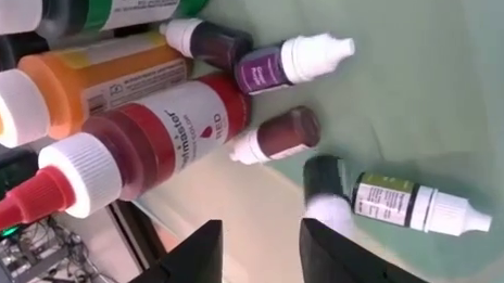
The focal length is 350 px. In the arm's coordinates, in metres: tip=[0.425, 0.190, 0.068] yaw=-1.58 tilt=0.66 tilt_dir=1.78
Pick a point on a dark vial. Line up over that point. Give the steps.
Dark vial: pixel (326, 183)
Where the gripper would land: (340, 167)
Error right in the image ≈ -0.002 m
Error up in the image ≈ -0.005 m
Image right, in the arm's axes = (cos(yaw), sin(yaw)) = (cos(-1.58), sin(-1.58)) = (-0.009, -1.000)
Image up, in the arm's axes = (-sin(yaw), cos(yaw)) = (1.000, -0.009)
Move = error right * image right + error up * image up = -0.002 * (-0.009, -1.000) + (-0.005) * (1.000, -0.009) = (-0.005, 0.002) m
New position = tip + move = (0.425, 0.190) + (-0.005, 0.002) = (0.420, 0.192) m
Length of the move = sqrt((-0.005)^2 + 0.002^2) = 0.005 m
Already lined up (within 0.02 m)? 0.005 < 0.02, so yes
